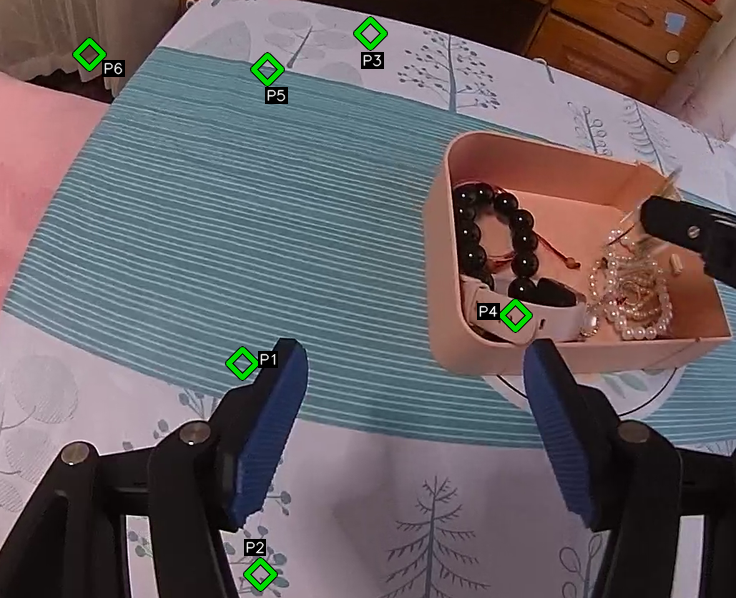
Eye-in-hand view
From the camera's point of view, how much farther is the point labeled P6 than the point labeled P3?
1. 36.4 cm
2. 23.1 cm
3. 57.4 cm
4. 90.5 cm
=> 3.
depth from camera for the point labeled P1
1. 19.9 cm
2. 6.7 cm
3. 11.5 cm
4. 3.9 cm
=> 1.
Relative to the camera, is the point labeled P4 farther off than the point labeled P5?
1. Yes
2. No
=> 2.
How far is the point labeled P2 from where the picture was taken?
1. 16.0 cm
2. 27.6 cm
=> 1.
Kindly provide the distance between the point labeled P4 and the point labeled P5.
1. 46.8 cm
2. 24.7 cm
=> 2.
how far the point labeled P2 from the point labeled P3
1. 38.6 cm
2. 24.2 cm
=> 1.
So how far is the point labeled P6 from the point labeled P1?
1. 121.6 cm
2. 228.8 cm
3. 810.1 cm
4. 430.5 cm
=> 1.
